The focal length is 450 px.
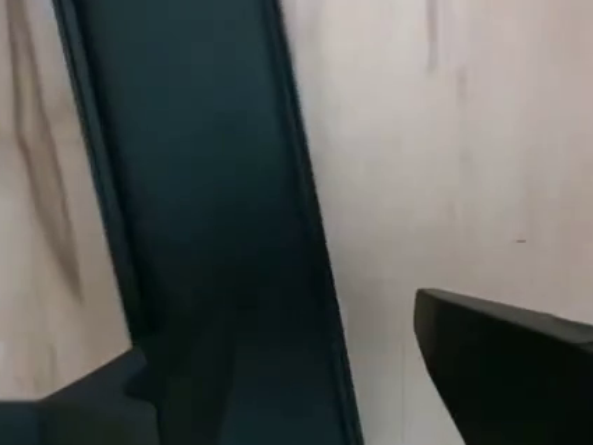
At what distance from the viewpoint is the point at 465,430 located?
8.1cm

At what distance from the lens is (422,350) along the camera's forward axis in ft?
0.329

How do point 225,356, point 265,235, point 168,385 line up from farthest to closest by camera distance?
point 265,235 > point 225,356 > point 168,385

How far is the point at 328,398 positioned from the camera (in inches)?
4.69

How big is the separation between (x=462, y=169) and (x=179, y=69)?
7.7cm

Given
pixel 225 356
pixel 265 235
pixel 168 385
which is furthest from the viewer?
pixel 265 235

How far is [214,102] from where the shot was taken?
11.1 centimetres

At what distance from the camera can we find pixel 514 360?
71 mm

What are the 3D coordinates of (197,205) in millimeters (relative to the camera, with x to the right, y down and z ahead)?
(-25, -4, 113)

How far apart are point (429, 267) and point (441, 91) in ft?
0.150

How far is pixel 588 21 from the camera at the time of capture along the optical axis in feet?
0.388

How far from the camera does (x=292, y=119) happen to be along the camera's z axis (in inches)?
4.47

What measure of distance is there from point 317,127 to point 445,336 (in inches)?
2.33

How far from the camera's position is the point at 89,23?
0.352 feet

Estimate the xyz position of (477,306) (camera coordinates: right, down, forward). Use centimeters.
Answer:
(3.6, 1.7, 9.0)

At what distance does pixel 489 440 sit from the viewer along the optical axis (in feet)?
0.239

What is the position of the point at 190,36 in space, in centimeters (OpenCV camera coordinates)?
(-2.6, -4.5, 11.0)

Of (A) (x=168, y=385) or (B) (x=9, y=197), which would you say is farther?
(B) (x=9, y=197)

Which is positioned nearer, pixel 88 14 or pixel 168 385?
pixel 168 385

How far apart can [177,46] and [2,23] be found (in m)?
0.044

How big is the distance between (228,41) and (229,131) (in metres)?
0.022

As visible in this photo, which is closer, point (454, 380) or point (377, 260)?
point (454, 380)

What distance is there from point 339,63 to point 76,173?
72 mm
